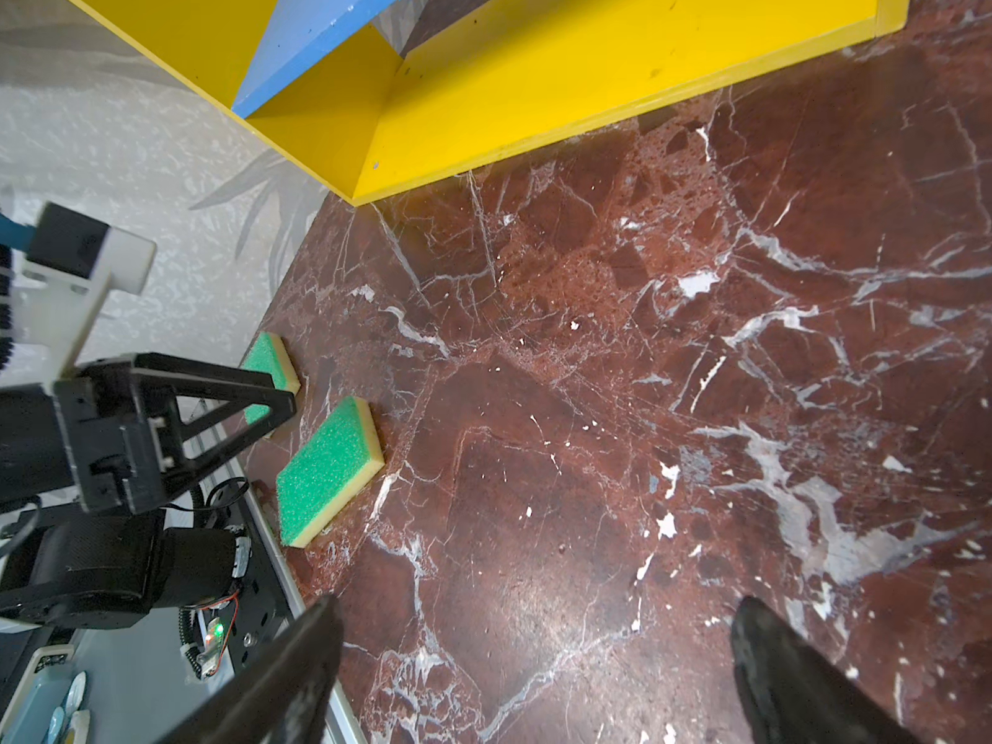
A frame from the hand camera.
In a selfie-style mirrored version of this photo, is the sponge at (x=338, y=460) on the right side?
Yes.
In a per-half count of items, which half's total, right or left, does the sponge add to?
Left.
